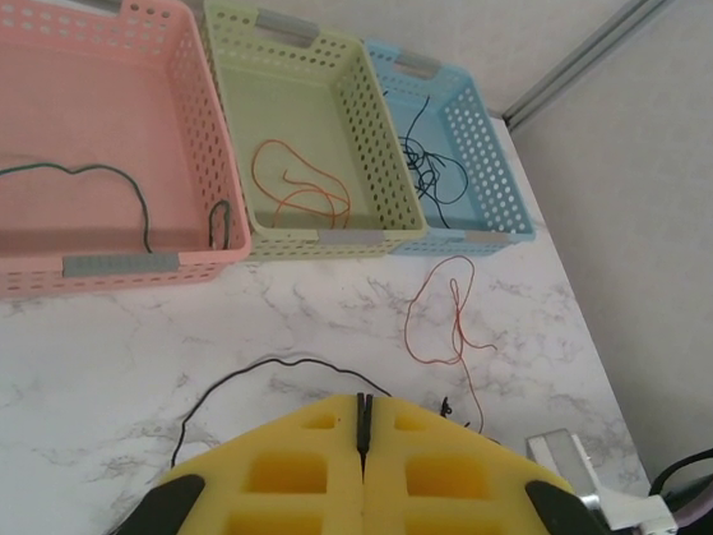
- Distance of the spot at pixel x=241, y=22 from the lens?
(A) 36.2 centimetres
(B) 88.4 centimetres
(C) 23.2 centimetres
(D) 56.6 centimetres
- D
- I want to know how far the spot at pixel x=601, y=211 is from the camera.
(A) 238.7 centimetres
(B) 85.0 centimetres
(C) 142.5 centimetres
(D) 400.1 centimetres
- B
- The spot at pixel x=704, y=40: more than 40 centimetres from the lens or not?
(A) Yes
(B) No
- A
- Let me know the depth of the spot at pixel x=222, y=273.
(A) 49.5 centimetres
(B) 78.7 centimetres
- A
